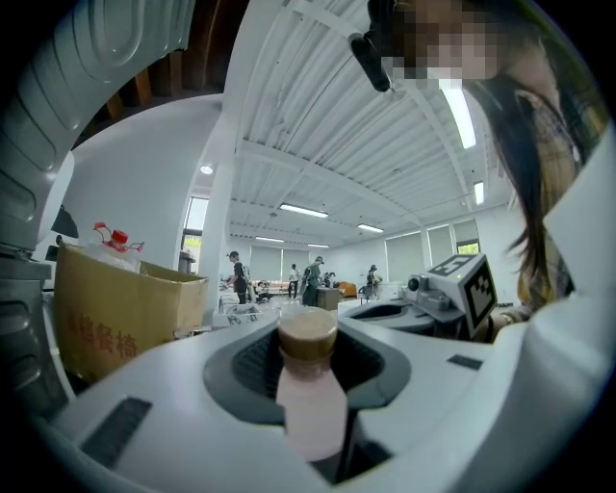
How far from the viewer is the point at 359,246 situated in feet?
16.945

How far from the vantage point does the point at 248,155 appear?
168.9cm

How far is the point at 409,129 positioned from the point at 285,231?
3.985 m

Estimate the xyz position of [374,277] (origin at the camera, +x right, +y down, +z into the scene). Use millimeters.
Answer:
(2344, 1061, 4792)

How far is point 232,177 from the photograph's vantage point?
68.71 inches

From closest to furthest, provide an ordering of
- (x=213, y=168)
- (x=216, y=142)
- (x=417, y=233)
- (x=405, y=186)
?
(x=216, y=142), (x=213, y=168), (x=405, y=186), (x=417, y=233)

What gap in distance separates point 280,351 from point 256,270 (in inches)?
175.76

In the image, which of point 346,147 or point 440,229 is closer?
point 346,147

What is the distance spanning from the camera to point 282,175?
2.427 metres

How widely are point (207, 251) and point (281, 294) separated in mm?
3290

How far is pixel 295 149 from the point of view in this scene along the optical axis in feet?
6.132

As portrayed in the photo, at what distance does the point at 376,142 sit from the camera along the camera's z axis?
165.6cm

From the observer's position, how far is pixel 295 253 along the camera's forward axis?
4.855 m

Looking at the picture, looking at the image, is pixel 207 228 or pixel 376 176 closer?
pixel 207 228

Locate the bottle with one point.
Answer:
(311, 403)

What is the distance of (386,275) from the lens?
15.008 ft

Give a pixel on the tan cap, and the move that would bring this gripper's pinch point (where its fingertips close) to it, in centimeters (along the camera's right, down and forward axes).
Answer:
[306,331], offset (-0.9, -0.2, -2.9)

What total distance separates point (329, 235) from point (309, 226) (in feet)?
3.133

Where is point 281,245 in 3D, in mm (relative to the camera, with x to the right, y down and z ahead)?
(-870, -86, 4677)
